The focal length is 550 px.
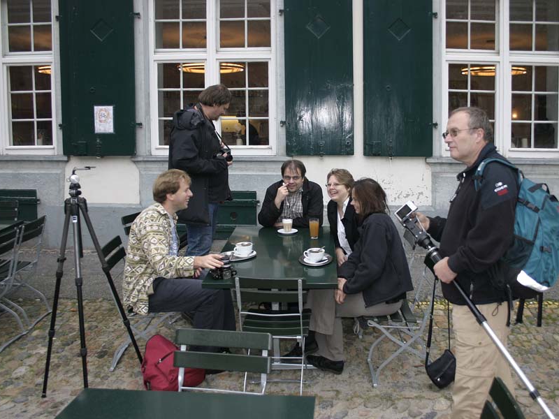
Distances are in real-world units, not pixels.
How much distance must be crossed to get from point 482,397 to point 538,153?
499 cm

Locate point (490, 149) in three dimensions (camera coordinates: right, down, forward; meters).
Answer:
(1.00, -0.29, 2.59)

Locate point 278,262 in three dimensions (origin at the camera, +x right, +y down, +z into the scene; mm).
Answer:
(-6, 352, 3632)

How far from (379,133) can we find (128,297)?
3917 millimetres

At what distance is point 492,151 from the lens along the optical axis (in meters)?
2.59

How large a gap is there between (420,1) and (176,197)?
168 inches

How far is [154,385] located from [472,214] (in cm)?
209

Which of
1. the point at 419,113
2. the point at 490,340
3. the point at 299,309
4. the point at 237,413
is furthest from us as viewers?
the point at 419,113

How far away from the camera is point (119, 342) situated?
4193 millimetres

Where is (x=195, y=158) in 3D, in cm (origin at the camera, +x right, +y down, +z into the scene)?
(-67, -41, 447)

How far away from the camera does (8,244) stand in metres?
4.06

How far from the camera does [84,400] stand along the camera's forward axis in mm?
1960

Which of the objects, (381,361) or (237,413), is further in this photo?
(381,361)

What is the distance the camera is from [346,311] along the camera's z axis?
360cm

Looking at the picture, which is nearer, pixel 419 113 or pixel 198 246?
pixel 198 246

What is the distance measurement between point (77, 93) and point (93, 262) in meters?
2.10

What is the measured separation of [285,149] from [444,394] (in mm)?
3976

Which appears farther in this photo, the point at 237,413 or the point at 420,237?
the point at 420,237

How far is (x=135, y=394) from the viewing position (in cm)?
199

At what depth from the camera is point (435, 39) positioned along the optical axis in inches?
259

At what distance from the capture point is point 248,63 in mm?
6913

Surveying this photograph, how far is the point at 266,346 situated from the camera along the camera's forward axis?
2.32 meters

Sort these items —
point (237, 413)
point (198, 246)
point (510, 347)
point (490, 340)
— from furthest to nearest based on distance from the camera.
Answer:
point (198, 246) > point (510, 347) > point (490, 340) > point (237, 413)
